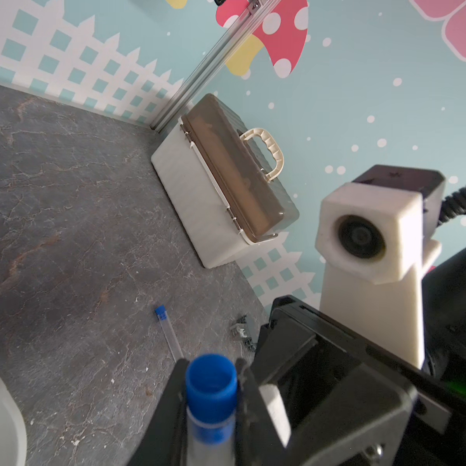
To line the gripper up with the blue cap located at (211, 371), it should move 0 centimeters to the right and 2 centimeters up.
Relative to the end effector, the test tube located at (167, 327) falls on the left.
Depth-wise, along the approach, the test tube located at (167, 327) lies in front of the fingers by 24 centimeters.
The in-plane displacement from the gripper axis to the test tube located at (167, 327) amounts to 6 centimeters to the left and 23 centimeters down.
